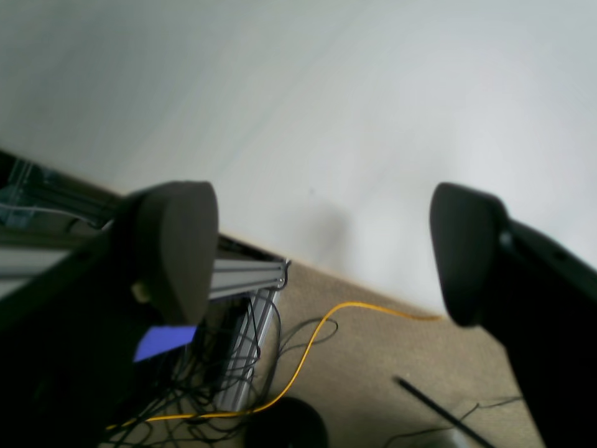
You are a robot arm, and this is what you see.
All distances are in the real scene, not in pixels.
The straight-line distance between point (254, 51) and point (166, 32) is 53 millimeters.
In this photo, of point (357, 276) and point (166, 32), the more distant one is point (166, 32).
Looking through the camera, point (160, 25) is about 201 millimeters away.
